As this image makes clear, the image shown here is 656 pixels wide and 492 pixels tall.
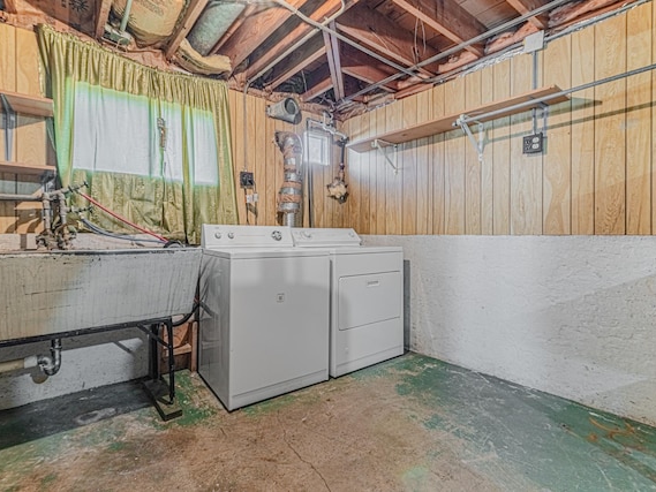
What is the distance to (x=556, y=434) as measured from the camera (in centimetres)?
170

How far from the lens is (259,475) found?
147 centimetres

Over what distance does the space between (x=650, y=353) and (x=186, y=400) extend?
2.63m

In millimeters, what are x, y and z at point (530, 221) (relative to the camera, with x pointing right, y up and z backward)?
(1364, 164, -2257)

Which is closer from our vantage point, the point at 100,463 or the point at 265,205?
the point at 100,463

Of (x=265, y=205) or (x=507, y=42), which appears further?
(x=265, y=205)

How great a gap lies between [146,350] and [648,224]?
10.6 ft

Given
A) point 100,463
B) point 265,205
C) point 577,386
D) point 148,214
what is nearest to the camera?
point 100,463

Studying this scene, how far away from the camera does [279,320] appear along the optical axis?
2.14 metres

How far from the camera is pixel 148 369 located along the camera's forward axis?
2.51m

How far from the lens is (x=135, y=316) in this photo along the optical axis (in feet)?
5.99

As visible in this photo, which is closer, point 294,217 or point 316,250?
point 316,250

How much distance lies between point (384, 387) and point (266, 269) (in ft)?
3.65

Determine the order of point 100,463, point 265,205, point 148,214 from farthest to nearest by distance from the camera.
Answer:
1. point 265,205
2. point 148,214
3. point 100,463

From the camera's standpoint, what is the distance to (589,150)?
1.98 metres

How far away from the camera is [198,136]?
267cm

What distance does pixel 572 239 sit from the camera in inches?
79.7

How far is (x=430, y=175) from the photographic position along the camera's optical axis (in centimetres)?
287

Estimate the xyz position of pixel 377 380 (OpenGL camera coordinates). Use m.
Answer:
(0.35, -0.94, -2.38)

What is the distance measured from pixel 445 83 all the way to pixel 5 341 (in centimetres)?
314

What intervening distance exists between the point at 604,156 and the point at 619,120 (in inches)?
7.8

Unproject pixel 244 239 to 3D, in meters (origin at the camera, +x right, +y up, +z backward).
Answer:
(-0.62, 0.05, -2.59)

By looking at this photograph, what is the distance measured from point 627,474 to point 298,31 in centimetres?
293
